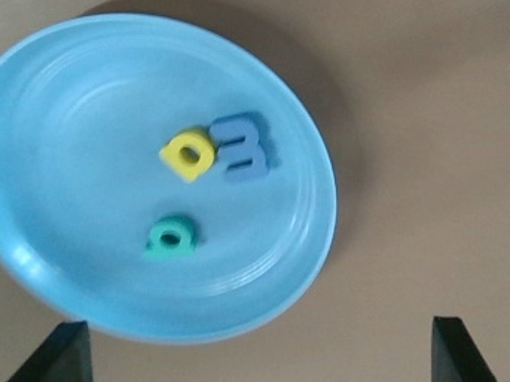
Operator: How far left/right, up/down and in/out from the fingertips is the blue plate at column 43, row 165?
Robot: 13.2 centimetres to the left / 1.9 centimetres up / 15.5 centimetres forward.
